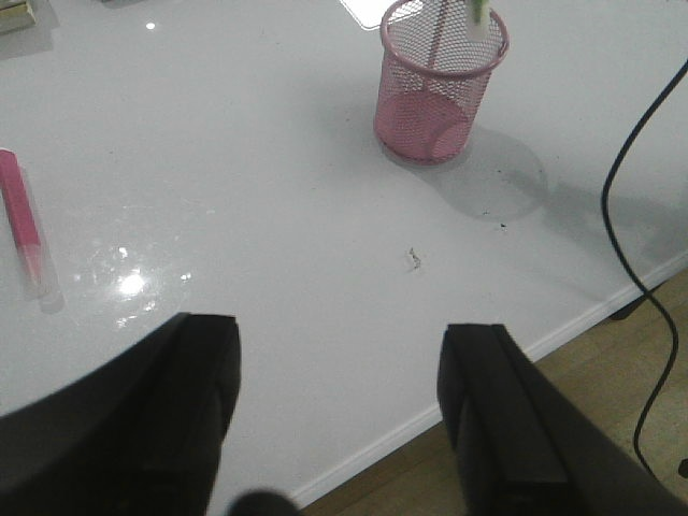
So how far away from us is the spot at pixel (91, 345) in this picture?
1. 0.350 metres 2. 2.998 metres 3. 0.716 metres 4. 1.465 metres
1
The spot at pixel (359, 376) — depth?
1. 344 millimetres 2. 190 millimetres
1
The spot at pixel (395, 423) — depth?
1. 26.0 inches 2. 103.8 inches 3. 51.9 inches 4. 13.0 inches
4
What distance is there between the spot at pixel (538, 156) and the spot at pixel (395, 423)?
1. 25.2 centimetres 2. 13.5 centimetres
1
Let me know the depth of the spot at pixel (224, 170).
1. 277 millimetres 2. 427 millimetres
2
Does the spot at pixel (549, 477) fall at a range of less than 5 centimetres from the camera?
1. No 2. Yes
1
